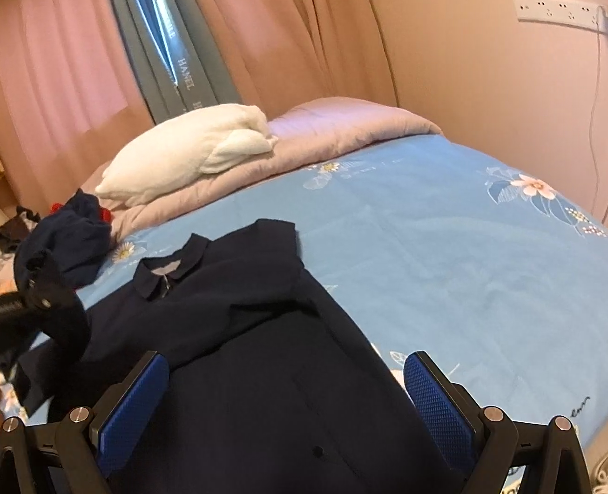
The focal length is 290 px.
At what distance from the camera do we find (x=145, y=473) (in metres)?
0.192

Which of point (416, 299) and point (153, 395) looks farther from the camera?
point (416, 299)

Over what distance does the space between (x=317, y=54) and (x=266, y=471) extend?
1.560m

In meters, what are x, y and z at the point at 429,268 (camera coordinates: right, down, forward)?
(0.163, 0.026, 0.346)

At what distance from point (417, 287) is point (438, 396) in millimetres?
263

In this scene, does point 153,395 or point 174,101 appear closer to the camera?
point 153,395

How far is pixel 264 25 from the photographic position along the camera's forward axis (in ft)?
3.554

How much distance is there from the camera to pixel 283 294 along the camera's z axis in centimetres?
32.9

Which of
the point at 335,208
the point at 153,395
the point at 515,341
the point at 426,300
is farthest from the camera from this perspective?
the point at 335,208

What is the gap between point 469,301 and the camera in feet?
0.938

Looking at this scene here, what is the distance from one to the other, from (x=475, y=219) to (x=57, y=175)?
1781 millimetres

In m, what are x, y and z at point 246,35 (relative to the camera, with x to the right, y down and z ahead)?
(-0.254, -1.030, 1.091)

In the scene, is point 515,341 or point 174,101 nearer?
point 515,341

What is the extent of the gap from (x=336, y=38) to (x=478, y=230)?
4.337ft

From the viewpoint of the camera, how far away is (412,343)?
0.267 m

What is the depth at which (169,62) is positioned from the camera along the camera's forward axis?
106.7cm

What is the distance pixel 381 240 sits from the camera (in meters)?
0.422

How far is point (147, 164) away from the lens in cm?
68.7

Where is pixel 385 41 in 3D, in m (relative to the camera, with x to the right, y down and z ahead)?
(0.454, -1.121, 1.224)

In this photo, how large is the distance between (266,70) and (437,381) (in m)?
1.476

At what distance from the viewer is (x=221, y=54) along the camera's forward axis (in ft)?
3.656

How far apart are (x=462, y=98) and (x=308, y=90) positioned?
0.750 meters

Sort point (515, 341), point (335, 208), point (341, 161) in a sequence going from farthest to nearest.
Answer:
point (341, 161)
point (335, 208)
point (515, 341)
